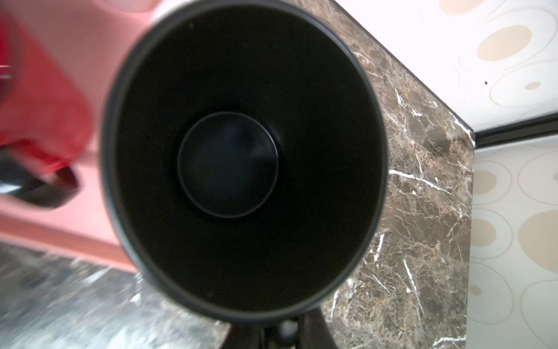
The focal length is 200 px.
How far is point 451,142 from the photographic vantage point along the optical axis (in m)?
0.387

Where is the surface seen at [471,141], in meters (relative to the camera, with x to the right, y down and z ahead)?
(0.419, -0.065, 0.422)

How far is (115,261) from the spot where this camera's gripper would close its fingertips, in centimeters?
13.6

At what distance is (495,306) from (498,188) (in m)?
0.221

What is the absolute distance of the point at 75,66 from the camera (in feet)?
0.526

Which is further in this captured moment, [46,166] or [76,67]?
[76,67]

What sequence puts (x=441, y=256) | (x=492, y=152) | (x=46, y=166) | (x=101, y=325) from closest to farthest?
(x=46, y=166) < (x=101, y=325) < (x=441, y=256) < (x=492, y=152)

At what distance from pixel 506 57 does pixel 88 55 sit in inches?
22.61

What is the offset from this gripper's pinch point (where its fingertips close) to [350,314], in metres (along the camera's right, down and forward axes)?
(0.089, 0.113, 0.147)

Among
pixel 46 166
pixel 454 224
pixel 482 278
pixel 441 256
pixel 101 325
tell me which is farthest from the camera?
pixel 482 278

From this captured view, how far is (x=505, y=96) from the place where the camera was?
1.247 ft

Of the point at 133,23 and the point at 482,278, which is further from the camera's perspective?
the point at 482,278

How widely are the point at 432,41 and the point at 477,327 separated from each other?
507mm

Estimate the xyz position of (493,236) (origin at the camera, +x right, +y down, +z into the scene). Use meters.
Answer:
(0.447, 0.122, 0.403)

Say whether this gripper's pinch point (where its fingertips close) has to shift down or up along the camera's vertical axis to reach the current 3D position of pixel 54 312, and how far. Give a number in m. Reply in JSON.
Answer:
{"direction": "down", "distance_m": 0.043}

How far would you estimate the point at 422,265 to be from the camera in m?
0.308

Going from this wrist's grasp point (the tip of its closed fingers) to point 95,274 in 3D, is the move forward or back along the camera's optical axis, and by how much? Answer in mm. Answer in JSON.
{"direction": "forward", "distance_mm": 57}

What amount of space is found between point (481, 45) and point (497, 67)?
2.26 inches

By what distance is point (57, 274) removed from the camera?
0.144m

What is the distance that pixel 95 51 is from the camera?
0.548 ft

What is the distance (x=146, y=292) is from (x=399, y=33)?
0.498 metres

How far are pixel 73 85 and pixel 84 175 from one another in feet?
0.228

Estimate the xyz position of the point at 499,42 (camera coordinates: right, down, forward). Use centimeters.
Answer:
(35.5, -19.6, 31.2)

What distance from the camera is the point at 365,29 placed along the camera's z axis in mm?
341

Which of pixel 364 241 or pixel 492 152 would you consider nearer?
pixel 364 241

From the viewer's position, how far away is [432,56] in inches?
14.30

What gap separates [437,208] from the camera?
342 millimetres
